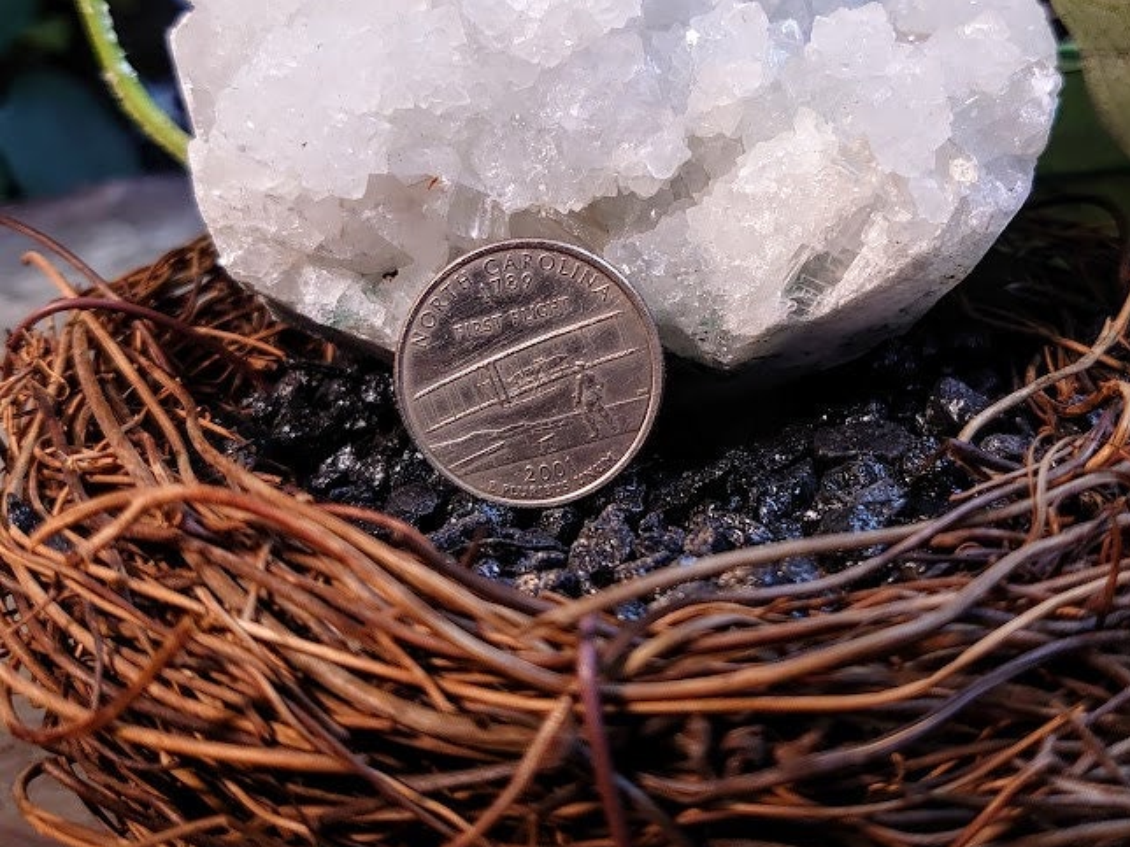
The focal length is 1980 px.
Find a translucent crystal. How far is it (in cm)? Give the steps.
Pixel: (586, 74)
Opposite edges: (193, 4), (1036, 158)
Size in the image = √((1036 - 193)² + (158 - 4)²) = 857 px
Real size ≈ 8.0 cm
Distance = focal length × real size / size in the image = 1980 × 8.0 / 857 = 18.5 cm
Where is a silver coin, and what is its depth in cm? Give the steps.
Pixel: (530, 372)
Opposite edges: (464, 256), (593, 488)
Size in the image = √((593 - 464)² + (488 - 256)²) = 265 px
Real size ≈ 2.4 cm
Distance = focal length × real size / size in the image = 1980 × 2.4 / 265 = 17.9 cm
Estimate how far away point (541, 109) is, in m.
0.18
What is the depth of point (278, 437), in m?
0.19
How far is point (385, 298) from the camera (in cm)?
18.8
